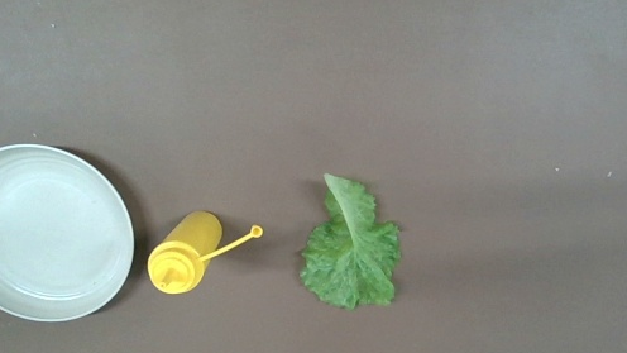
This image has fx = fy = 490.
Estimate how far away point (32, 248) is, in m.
0.54
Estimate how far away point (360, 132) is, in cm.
54.0
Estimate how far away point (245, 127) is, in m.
0.53
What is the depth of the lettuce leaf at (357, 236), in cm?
57.7
